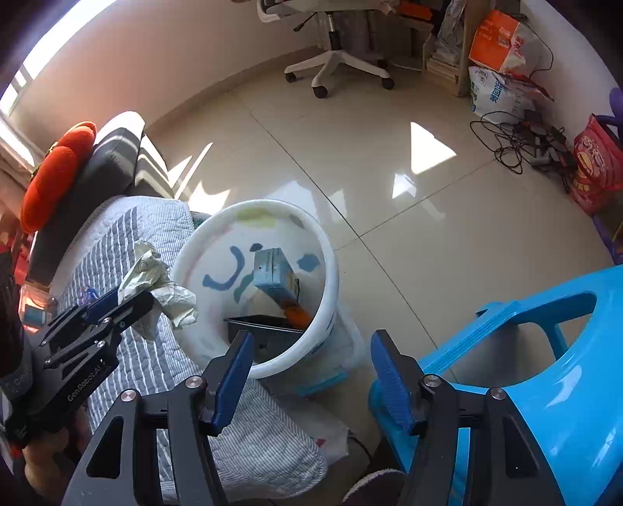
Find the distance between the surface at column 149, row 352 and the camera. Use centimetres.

25.9 centimetres

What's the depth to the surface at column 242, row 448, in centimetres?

20.3 centimetres

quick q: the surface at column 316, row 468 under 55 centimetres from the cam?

Yep

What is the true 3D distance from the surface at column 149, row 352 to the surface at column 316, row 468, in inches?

10.4 inches

